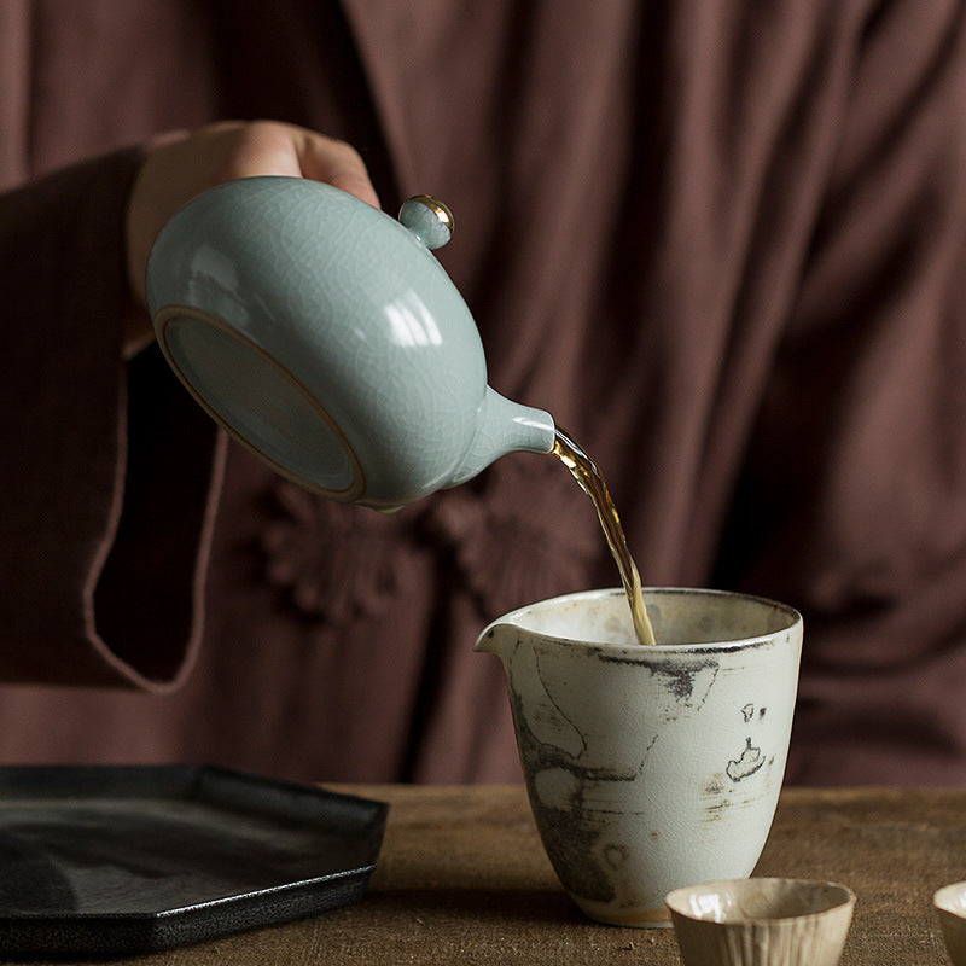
From the lens, the small ceramic cup at pixel (650, 739) is about 0.50 metres away.
Behind the celadon teapot at pixel (331, 339), at a greater camera distance, sits pixel (105, 321), by 0.22 metres.
Comparing pixel (112, 406) and pixel (335, 356), the more distant object is pixel (112, 406).
Measured point to point, the celadon teapot at pixel (331, 339) and the small ceramic cup at pixel (650, 739) are 0.15 metres apart.
Looking through the camera, pixel (611, 742) is about 0.50 metres away.
The 3D distance between pixel (335, 356) and pixel (112, 406) comes to 0.24 metres.
